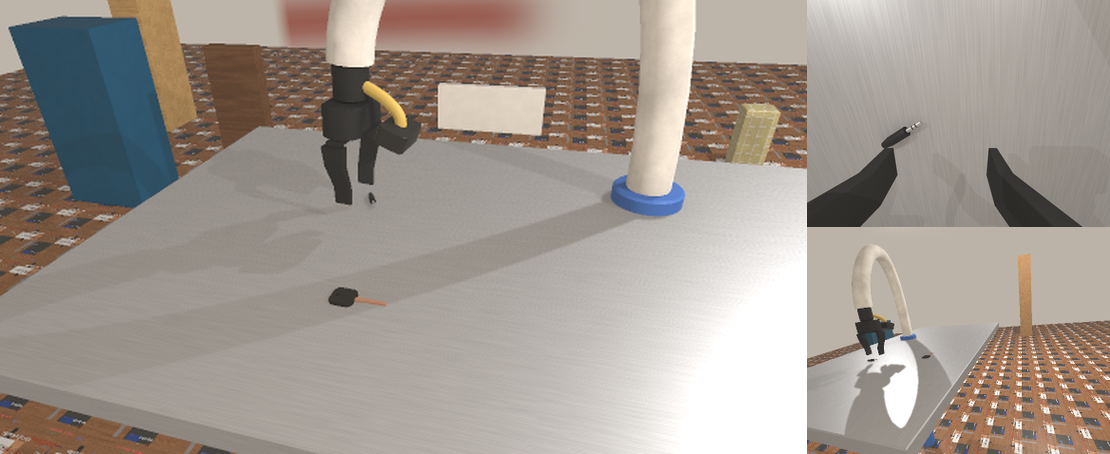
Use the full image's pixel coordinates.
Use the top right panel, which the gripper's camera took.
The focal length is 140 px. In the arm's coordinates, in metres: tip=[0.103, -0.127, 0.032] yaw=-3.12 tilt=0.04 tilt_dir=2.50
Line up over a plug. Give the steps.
Plug: pixel (899, 135)
Going straight down, the gripper lands at: (944, 139)
Gap right in the picture: about -0.034 m
Gap up in the picture: about 0.009 m
Picture right, in the arm's axes = (cos(yaw), sin(yaw)) = (cos(-3.12), sin(-3.12)) = (-1.000, -0.022)
Picture up, in the arm's axes = (-sin(yaw), cos(yaw)) = (0.022, -1.000)
Move = gap right * picture right + gap up * picture up = -0.034 * (-1.000, -0.022) + 0.009 * (0.022, -1.000) = (0.034, -0.008) m
New position = tip + move = (0.103, -0.127) + (0.034, -0.008) = (0.137, -0.135) m
Length of the move = sqrt(0.034^2 + (-0.008)^2) = 0.035 m
Lined up to begin with (within 0.02 m)? 0.035 >= 0.02, so no
